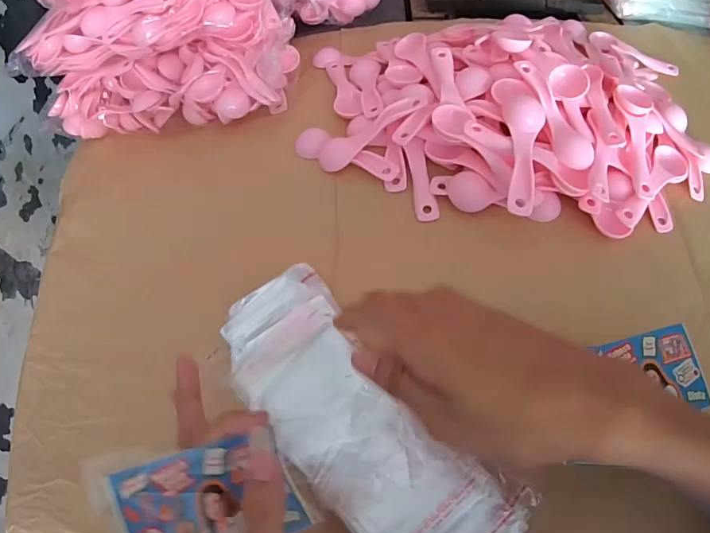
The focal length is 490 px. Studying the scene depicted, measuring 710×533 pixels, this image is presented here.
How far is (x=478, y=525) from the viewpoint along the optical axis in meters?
0.253

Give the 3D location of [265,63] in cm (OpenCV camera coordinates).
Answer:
(-9.2, -21.7, 48.1)

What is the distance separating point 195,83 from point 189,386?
33.9 centimetres

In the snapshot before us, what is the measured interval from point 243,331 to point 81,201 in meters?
0.297

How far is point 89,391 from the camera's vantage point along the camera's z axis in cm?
38.7

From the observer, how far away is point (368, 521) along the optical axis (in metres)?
0.268

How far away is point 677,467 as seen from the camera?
17.3 centimetres

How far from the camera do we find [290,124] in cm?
49.6

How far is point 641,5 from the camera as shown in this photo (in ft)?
1.655

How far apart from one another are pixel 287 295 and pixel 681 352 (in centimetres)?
29.3

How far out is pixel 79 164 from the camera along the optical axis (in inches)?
21.33

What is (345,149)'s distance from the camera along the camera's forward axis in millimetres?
437

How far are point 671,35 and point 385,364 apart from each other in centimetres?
57.8

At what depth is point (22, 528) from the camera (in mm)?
324

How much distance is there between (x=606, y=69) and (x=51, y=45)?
0.584 m

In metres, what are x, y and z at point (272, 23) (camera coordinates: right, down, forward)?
(-0.085, -0.263, 0.475)

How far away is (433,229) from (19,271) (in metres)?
0.932

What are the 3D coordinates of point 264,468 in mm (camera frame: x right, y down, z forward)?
(-40, 89, 201)
